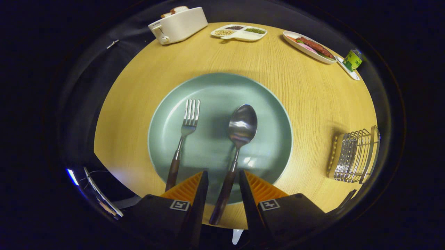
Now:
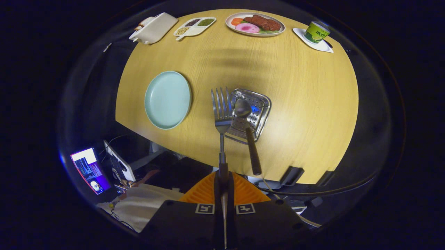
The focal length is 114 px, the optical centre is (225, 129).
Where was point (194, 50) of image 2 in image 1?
[258, 57]
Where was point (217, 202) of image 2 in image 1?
on the gripper
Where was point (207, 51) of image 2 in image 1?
[280, 63]
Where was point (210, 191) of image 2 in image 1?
on the gripper
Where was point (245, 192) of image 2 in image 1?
on the gripper
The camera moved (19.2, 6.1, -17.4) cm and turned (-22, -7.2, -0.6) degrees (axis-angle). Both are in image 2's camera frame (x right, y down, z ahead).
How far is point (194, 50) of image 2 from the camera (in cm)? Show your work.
In image 1: (258, 57)
Lens distortion: too large to triangulate
Depth ~ 27.3 cm
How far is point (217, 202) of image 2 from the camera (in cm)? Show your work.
In image 1: it moves with the camera, so can't triangulate
Depth ~ 7.2 cm
